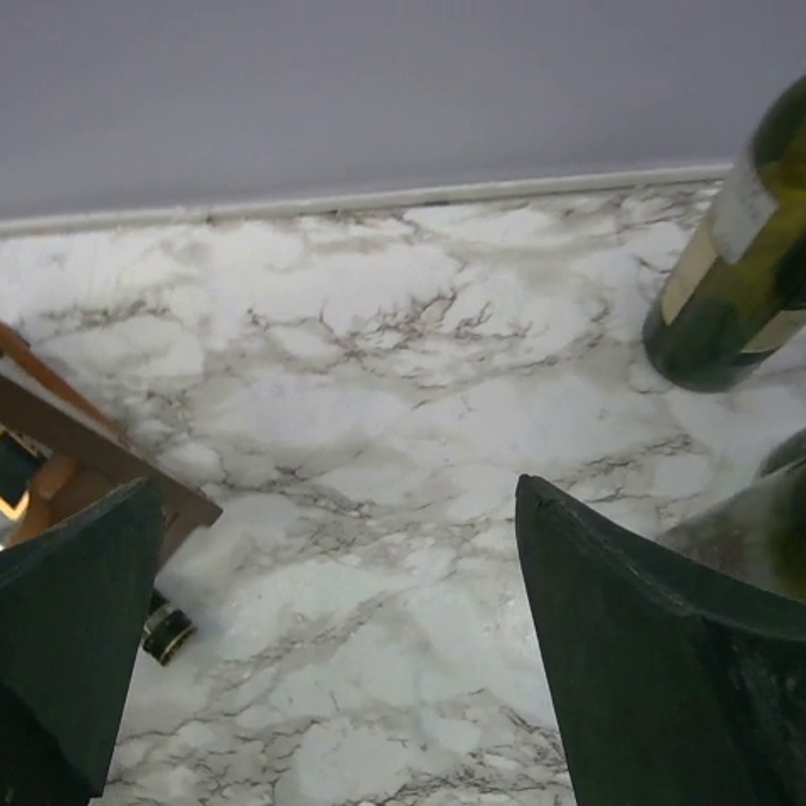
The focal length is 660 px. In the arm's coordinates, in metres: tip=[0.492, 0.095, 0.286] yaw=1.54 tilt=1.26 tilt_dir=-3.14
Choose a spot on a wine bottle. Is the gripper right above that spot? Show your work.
Wine bottle: at (800, 219)
Spot straight below the gripper: (409, 608)
Offset right in the picture ≈ 0.175 m
Offset up in the picture ≈ 0.130 m
Picture right, in the arm's axes = (cos(yaw), sin(yaw)) = (cos(1.54), sin(1.54)) = (0.031, 1.000)
Picture up, in the arm's axes = (-sin(yaw), cos(yaw)) = (-1.000, 0.031)
Move = offset right × picture right + offset up × picture up = 0.175 × (0.031, 1.000) + 0.130 × (-1.000, 0.031) = (-0.125, 0.179) m
Goal = tip + move = (0.492, 0.095) + (-0.125, 0.179) = (0.367, 0.274) m
Length of the move = √((-0.125)² + 0.179²) = 0.218 m
Lined up (within 0.02 m)? 0.218 ≥ 0.02, so no
